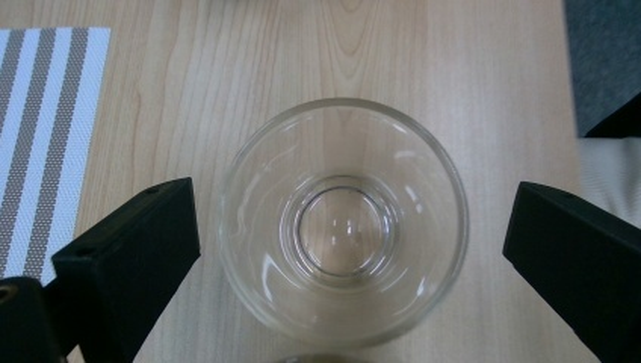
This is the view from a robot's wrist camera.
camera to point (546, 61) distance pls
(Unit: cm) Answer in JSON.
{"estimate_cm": 18.9}
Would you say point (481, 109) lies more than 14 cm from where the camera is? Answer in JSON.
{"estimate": true}
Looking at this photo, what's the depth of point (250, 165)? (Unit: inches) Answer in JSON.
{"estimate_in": 7.5}
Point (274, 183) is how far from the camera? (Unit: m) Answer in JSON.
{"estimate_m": 0.187}
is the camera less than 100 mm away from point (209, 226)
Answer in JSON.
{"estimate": false}
